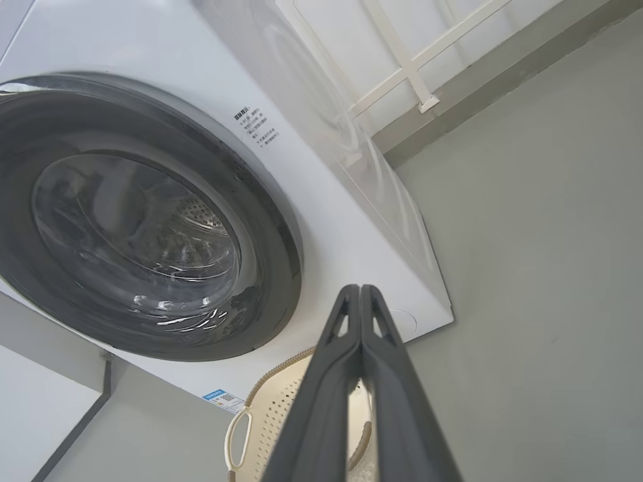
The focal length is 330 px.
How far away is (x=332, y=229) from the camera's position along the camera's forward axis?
456 mm

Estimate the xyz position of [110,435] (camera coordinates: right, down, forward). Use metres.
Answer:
(-0.751, 0.696, 1.206)

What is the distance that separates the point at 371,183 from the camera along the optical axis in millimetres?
541

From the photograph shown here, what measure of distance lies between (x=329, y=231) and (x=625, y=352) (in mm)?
397

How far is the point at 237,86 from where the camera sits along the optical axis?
14.22 inches

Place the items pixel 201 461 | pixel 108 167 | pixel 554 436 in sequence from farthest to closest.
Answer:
pixel 201 461 > pixel 108 167 > pixel 554 436

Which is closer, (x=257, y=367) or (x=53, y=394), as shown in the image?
(x=257, y=367)

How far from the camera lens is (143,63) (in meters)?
0.357

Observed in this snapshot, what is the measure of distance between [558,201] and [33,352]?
75.77 inches

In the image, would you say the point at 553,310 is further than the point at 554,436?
Yes

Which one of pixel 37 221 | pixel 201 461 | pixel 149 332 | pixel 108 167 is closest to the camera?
pixel 108 167

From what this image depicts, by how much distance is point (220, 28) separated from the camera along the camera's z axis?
1.134ft

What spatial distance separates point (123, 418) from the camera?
48.10 inches

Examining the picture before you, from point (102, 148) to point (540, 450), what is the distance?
0.620 meters

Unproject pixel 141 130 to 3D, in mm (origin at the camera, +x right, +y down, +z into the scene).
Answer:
(-190, -118, 360)

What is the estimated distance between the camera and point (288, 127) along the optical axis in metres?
0.382

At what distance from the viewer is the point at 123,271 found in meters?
0.563

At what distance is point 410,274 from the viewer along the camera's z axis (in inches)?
19.34

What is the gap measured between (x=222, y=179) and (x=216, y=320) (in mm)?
252

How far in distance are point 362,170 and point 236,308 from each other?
0.962 feet

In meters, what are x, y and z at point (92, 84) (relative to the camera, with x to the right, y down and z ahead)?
(-0.227, -0.156, 0.336)

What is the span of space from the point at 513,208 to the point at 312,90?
465mm

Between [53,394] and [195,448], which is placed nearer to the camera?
[195,448]
